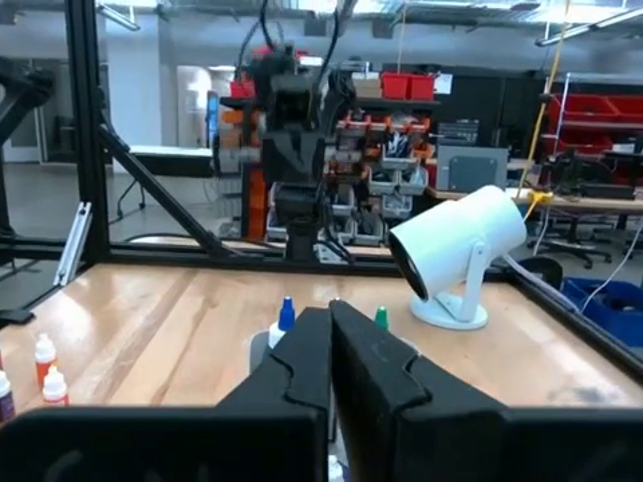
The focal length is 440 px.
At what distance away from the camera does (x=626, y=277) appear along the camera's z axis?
10.427 feet

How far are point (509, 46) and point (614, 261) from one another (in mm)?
2292

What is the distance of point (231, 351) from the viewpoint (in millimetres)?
490

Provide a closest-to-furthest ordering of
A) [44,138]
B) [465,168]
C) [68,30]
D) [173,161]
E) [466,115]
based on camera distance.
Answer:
1. [68,30]
2. [465,168]
3. [173,161]
4. [466,115]
5. [44,138]

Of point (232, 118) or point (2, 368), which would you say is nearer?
point (2, 368)

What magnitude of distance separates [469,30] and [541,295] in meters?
4.455

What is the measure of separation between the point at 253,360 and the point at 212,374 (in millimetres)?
115

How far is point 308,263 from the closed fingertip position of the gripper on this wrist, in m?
0.650

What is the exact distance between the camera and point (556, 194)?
2442 millimetres

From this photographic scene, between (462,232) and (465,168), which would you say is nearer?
(462,232)

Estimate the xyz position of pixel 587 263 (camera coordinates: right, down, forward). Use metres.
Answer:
(2.035, 0.171, 3.505)

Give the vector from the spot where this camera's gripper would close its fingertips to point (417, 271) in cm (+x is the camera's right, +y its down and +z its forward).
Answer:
(11.7, 1.9, 44.6)

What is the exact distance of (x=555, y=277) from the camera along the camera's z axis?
29.70 inches

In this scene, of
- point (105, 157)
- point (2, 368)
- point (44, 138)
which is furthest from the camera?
point (44, 138)

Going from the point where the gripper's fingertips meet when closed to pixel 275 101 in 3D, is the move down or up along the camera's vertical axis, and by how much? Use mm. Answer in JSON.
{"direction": "up", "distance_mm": 181}

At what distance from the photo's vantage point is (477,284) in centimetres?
56.7

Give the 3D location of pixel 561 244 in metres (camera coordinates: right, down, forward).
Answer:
(1.911, 0.028, 3.629)

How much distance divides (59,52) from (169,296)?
4.708 m

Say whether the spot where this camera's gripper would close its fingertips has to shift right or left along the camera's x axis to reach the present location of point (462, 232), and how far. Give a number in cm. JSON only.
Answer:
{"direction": "right", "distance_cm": 17.3}

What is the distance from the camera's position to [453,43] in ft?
14.481

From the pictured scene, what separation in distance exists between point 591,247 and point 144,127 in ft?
14.255

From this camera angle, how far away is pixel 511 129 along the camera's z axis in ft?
12.652

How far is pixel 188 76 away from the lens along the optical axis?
4.490m

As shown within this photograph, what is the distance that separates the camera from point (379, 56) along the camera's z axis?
4.430 metres

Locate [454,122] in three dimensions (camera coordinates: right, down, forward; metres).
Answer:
(1.132, -1.017, 3.836)

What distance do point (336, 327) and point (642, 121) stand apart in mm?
4384

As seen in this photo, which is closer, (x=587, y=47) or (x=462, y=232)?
(x=462, y=232)
